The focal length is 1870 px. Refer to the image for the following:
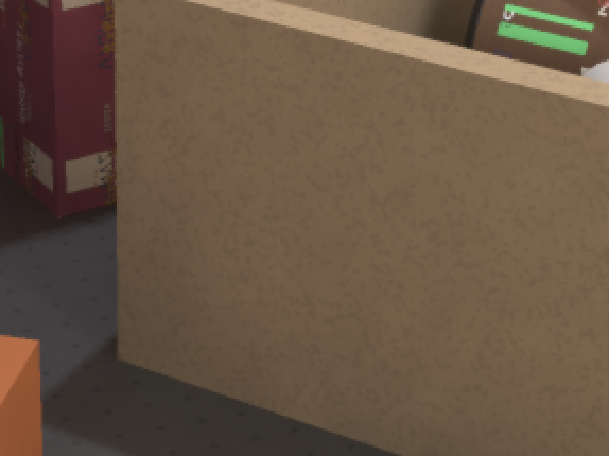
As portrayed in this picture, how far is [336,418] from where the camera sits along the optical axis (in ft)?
1.732

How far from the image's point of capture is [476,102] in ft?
1.517

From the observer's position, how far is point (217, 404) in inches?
21.28

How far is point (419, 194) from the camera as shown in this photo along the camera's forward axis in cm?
48.2

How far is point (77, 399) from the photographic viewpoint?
0.539 metres
